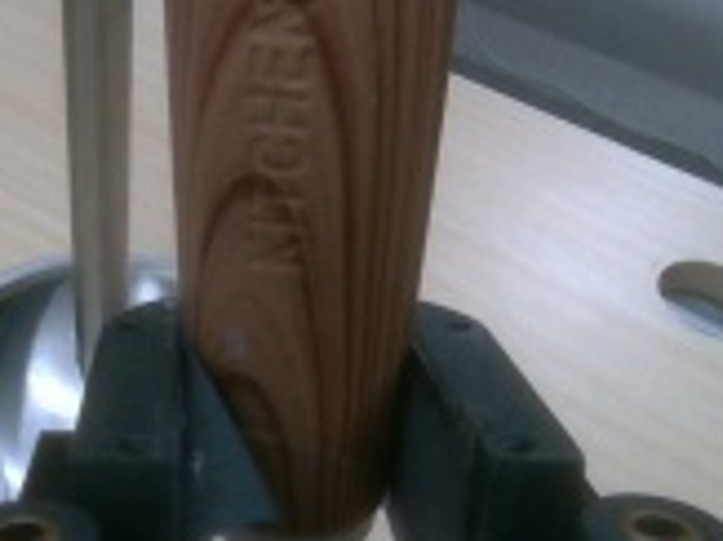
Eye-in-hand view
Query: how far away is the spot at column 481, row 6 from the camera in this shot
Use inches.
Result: around 82.8 in
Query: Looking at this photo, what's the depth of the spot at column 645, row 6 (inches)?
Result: around 87.0 in
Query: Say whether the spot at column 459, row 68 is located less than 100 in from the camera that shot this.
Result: yes
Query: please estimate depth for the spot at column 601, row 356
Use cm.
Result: around 41.7 cm
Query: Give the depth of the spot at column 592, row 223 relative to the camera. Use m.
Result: around 0.479 m
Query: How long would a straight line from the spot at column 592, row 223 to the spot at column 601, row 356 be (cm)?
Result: around 8.5 cm
